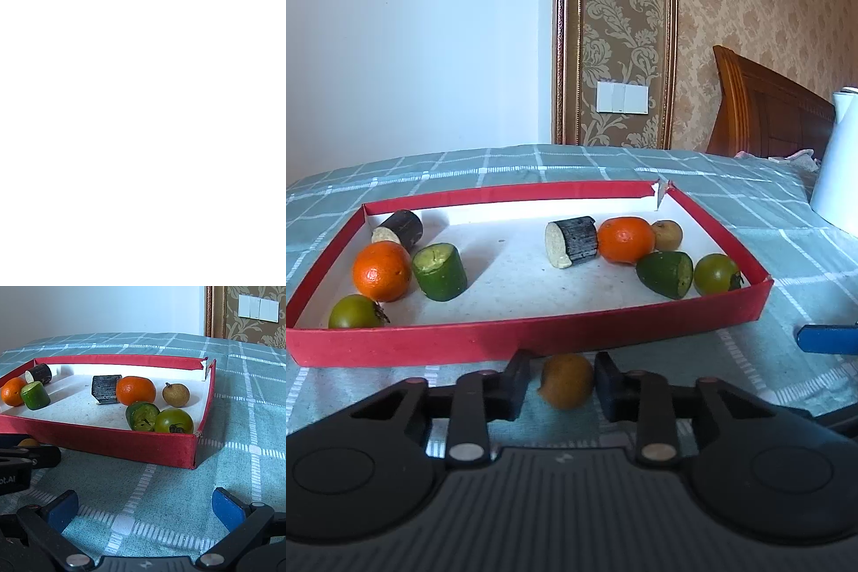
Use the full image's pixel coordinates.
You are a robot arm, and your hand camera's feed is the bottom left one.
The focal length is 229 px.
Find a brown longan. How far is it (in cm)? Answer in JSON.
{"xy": [175, 394], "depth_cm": 25.0}
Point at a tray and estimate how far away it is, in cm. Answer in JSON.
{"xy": [86, 436], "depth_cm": 18.9}
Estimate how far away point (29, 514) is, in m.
0.080
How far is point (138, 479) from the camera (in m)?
0.179
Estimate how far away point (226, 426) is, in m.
0.232
